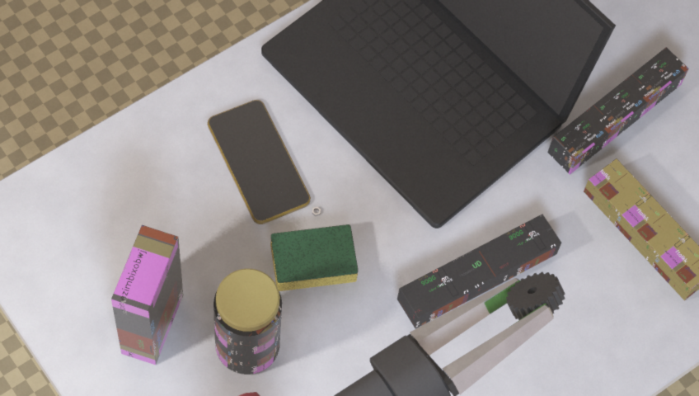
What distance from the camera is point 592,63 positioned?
2057mm

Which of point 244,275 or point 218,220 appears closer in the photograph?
point 244,275

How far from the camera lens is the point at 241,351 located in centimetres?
194.0

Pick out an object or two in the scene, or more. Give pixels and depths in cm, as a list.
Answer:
- box (646, 226): 208.2 cm

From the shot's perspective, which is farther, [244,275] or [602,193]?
[602,193]

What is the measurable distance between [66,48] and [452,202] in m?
0.993

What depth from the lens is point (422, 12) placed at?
2.217 meters

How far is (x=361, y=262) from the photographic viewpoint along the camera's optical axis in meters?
2.083

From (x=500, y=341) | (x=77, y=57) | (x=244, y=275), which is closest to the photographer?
(x=500, y=341)

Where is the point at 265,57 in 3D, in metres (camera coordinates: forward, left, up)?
(2.186, 0.105, 0.175)

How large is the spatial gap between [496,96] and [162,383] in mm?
547

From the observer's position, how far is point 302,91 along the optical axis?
2163 millimetres

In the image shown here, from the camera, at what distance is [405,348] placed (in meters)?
1.707

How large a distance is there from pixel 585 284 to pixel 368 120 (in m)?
0.331

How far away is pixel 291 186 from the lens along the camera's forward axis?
83.09 inches

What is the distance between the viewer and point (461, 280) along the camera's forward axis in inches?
80.34

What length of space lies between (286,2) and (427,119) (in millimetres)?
834

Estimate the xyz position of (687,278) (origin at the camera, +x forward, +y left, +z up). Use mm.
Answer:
(2057, -397, -94)
